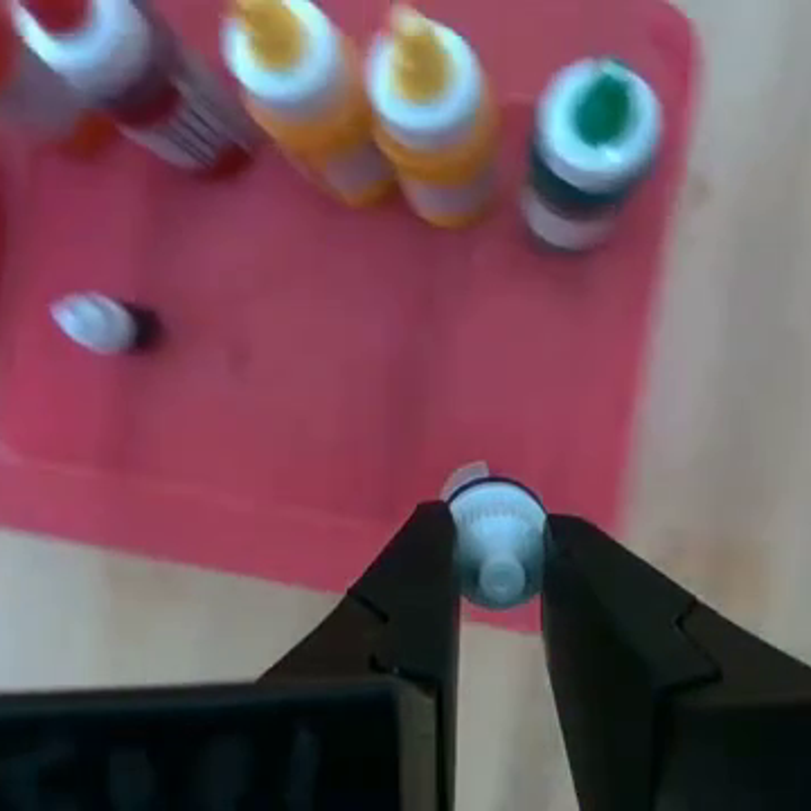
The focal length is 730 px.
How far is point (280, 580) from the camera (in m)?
0.292
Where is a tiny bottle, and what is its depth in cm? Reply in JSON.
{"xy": [426, 82], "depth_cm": 17.8}
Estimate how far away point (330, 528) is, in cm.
29.2
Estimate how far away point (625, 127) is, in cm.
17.6
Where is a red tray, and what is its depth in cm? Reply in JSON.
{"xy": [393, 350], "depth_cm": 28.1}
